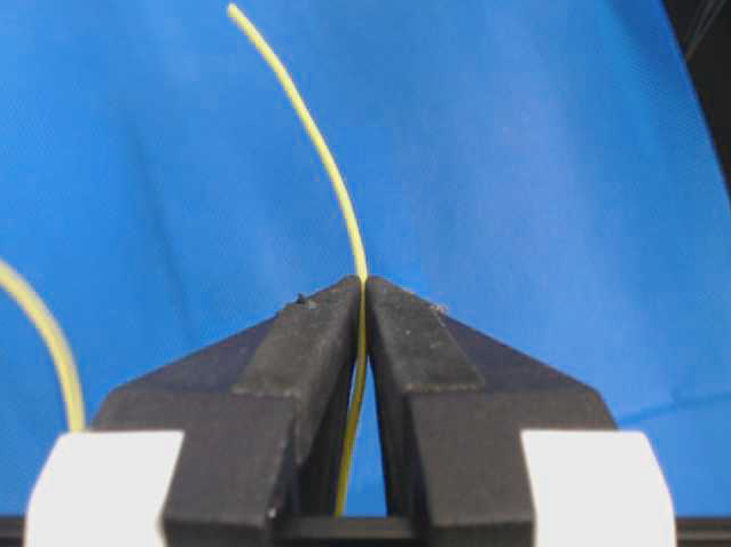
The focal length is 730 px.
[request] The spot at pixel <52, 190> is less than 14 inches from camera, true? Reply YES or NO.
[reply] YES
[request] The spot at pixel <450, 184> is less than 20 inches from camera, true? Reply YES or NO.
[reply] YES
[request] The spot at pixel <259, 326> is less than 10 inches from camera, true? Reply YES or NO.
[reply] YES
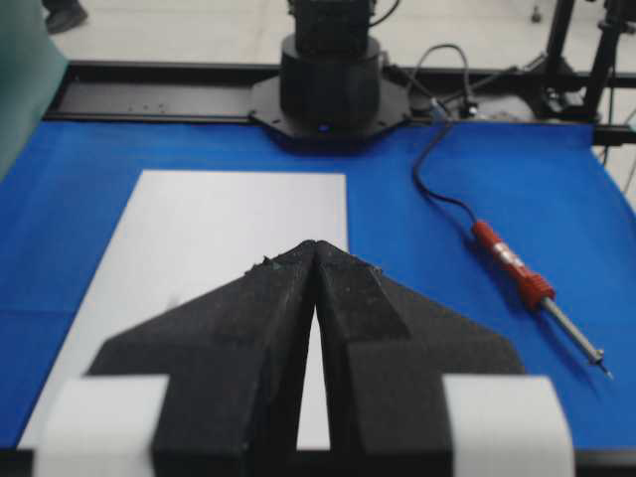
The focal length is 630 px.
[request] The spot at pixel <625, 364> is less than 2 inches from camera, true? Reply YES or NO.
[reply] NO
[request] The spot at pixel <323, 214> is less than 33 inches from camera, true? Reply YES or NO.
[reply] YES
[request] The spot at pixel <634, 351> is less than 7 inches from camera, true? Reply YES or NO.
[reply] YES
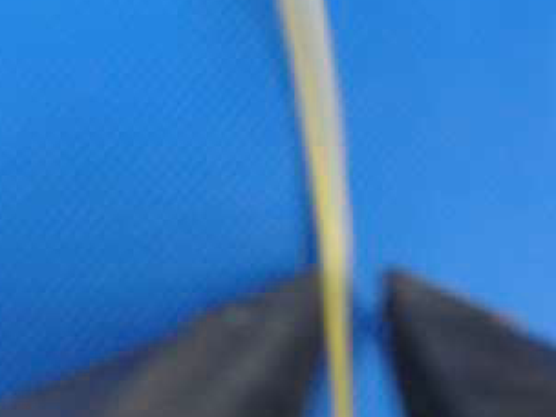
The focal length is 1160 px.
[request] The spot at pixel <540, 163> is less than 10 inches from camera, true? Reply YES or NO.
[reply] YES
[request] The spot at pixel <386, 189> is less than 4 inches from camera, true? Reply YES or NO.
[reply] NO
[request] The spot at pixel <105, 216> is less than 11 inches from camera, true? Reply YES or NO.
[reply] YES
